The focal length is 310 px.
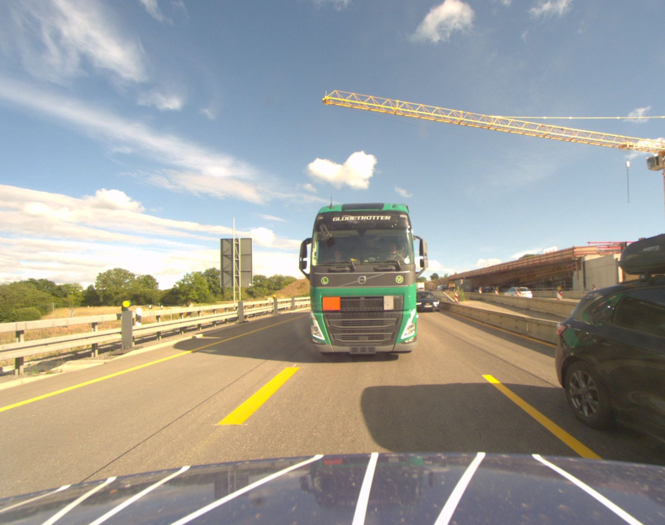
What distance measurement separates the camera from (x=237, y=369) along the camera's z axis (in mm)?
7387

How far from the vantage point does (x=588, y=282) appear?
349cm

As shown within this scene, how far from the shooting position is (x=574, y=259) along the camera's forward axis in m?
36.0

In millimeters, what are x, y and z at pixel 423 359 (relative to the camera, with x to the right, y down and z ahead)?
(2239, 2364, 7308)

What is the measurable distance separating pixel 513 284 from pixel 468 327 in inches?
2192

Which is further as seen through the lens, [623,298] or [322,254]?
[322,254]

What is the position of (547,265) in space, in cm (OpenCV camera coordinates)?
(3224, 34, 4336)

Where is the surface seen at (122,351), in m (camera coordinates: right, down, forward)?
(-5.94, 2.60, 9.75)

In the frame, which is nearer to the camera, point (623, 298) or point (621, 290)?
point (623, 298)

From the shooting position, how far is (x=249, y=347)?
1037cm

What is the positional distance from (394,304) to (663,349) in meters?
4.75

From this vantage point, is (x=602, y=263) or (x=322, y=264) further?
(x=322, y=264)

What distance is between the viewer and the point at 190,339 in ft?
42.4

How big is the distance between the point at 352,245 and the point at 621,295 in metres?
5.98

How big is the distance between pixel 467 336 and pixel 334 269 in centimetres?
584

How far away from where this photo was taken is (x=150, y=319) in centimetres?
1147

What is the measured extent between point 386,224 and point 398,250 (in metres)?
1.67

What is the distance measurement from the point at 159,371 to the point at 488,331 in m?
10.7

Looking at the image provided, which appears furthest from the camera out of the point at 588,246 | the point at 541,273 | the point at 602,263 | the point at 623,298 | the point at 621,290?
the point at 541,273

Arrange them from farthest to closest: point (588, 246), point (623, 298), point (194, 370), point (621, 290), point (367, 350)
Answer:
point (588, 246), point (194, 370), point (367, 350), point (621, 290), point (623, 298)

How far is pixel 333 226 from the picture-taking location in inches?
281

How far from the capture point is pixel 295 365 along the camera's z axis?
7.44 m

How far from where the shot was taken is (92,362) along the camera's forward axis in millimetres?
9429
